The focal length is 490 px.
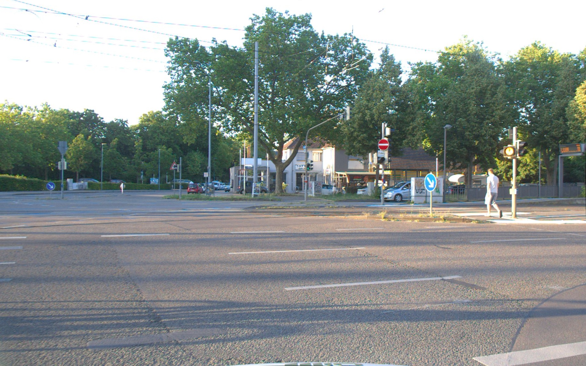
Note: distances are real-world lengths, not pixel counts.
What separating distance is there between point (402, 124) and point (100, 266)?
3633cm

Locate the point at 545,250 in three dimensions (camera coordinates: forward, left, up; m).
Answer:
(9.33, -4.69, -1.27)

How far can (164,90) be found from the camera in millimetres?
47193

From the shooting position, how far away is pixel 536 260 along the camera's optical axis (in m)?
8.40

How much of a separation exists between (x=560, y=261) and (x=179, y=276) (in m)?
6.26

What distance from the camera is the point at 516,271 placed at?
24.4 ft

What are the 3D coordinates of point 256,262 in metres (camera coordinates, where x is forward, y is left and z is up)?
(7.69, 0.64, -1.23)

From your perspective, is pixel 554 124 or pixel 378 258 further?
pixel 554 124

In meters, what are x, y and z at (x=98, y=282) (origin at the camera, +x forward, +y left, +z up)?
(6.16, 2.49, -1.22)

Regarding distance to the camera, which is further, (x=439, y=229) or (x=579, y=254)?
(x=439, y=229)

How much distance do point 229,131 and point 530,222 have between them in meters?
41.1

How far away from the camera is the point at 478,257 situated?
8514mm

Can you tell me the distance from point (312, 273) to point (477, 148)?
4227 centimetres

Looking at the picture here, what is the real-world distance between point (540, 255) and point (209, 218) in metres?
8.59

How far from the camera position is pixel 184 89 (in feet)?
141

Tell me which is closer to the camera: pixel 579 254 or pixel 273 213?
pixel 579 254

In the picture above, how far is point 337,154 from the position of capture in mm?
70610

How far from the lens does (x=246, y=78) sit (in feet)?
143

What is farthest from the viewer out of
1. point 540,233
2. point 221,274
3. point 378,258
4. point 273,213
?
point 273,213

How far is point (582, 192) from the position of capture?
34261mm

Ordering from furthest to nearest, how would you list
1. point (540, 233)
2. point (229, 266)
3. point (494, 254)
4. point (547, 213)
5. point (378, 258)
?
point (547, 213)
point (540, 233)
point (494, 254)
point (378, 258)
point (229, 266)

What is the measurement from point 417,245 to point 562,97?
44253mm

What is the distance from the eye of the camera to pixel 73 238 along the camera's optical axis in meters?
9.81
